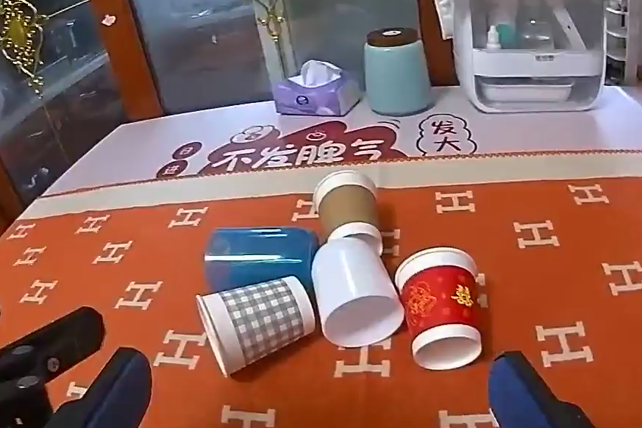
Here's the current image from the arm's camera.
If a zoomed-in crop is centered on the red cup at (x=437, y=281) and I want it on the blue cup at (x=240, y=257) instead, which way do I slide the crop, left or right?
Left.
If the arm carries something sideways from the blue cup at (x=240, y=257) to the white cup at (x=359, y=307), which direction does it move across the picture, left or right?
Right.
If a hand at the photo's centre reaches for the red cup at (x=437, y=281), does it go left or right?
Right.
